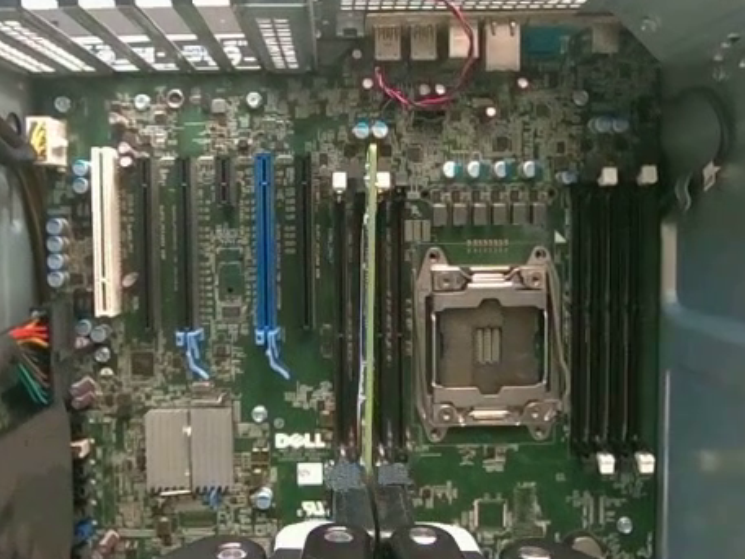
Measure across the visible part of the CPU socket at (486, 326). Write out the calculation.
True size ≈ 8.3 cm
Edge pixels: (486, 267), (488, 425)
Size in the image = √((488 − 486)² + (425 − 267)²) = 158 px
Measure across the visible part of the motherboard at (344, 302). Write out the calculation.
True size ≈ 30.3 cm
Edge pixels: (73, 308), (648, 296)
Size in the image = √((648 − 73)² + (308 − 296)²) = 575 px
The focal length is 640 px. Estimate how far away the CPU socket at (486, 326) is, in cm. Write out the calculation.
Depth = focal length × true size ÷ size in the image = 640 × 8.3 ÷ 158 = 33.6 cm
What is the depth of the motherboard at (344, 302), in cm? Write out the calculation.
Depth = focal length × true size ÷ size in the image = 640 × 30.3 ÷ 575 = 33.7 cm
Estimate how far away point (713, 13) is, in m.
0.231
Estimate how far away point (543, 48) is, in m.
0.329
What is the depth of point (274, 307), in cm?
33.5
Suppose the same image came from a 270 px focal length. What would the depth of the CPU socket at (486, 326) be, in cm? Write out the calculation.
Depth = focal length × true size ÷ size in the image = 270 × 8.3 ÷ 158 = 14.2 cm
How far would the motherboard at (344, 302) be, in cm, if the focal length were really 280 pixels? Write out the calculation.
Depth = focal length × true size ÷ size in the image = 280 × 30.3 ÷ 575 = 14.8 cm
